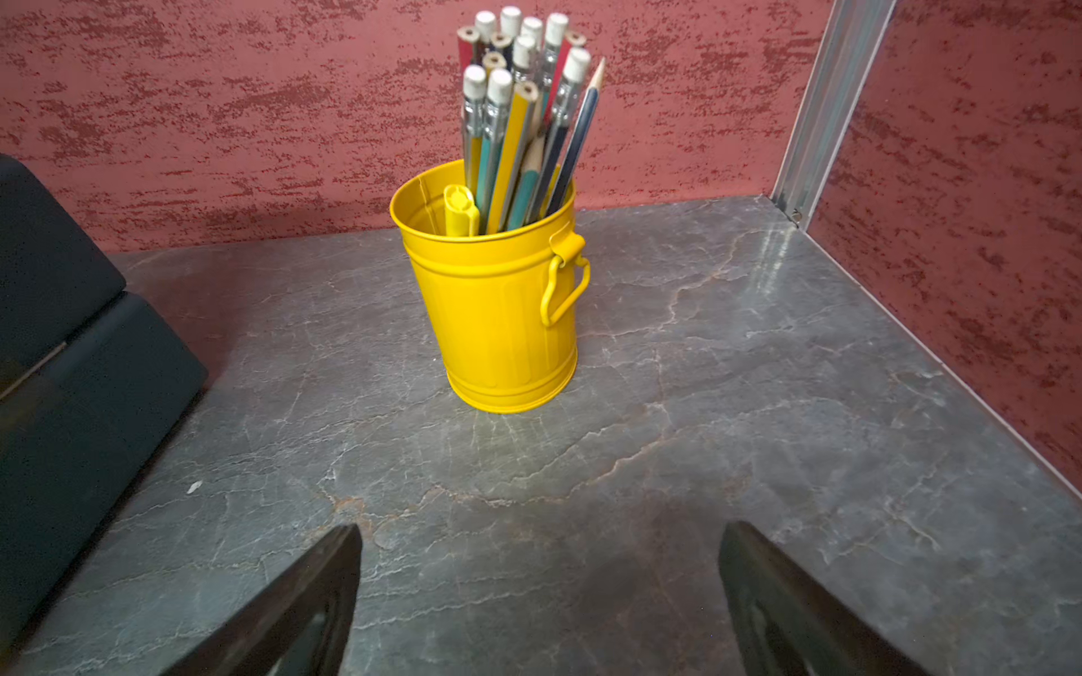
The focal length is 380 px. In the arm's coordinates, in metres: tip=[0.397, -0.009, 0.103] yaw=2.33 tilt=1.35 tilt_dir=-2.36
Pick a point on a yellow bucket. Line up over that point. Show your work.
Yellow bucket: at (501, 292)
Where the gripper would land: (558, 652)
Error right in the picture ≈ -0.018 m
Error up in the picture ≈ 0.109 m
Picture right, in the arm's axes = (cos(yaw), sin(yaw)) = (cos(2.33), sin(2.33)) = (-0.688, 0.725)
Picture up, in the arm's axes = (-sin(yaw), cos(yaw)) = (-0.725, -0.688)
Move = error right · picture right + error up · picture up = -0.018 · (-0.688, 0.725) + 0.109 · (-0.725, -0.688) = (-0.067, -0.088) m
New position = tip + move = (0.397, -0.009) + (-0.067, -0.088) = (0.330, -0.097) m
Length of the move = √((-0.067)² + (-0.088)²) = 0.111 m
Lined up before the move (within 0.02 m)? 0.111 ≥ 0.02, so no
